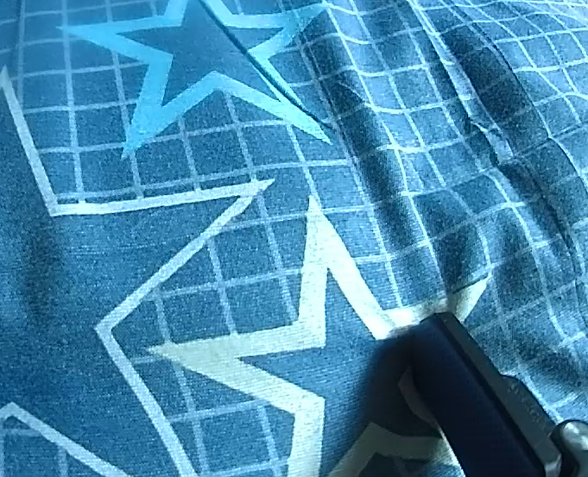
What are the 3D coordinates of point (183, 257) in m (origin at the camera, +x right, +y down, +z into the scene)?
(-0.022, 0.004, 0.104)

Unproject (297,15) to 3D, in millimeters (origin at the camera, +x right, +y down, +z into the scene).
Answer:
(3, -63, 142)

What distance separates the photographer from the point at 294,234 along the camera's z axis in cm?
11.0

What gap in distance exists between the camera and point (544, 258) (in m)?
0.112

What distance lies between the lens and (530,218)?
117mm

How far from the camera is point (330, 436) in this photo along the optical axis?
0.093 meters

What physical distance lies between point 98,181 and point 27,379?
4.5 cm

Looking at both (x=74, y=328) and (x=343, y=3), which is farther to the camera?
(x=343, y=3)

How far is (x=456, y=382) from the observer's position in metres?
0.089

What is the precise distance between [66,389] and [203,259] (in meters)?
0.037

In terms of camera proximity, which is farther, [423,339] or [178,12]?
[178,12]

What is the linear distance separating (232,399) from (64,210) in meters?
0.052

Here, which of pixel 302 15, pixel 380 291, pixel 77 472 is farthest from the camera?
pixel 302 15

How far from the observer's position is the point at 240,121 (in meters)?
0.121

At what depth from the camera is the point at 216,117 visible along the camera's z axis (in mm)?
120

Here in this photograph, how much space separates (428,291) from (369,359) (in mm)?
20

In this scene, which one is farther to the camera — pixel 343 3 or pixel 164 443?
pixel 343 3

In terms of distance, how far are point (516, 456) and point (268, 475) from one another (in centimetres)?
4.2

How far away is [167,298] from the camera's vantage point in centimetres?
9.9

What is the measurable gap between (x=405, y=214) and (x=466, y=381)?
0.139 feet

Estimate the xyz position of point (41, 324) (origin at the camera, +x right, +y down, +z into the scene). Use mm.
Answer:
(-47, 17, 93)

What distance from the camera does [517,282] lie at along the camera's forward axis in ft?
0.358

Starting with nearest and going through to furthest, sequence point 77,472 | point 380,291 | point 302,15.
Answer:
point 77,472 < point 380,291 < point 302,15
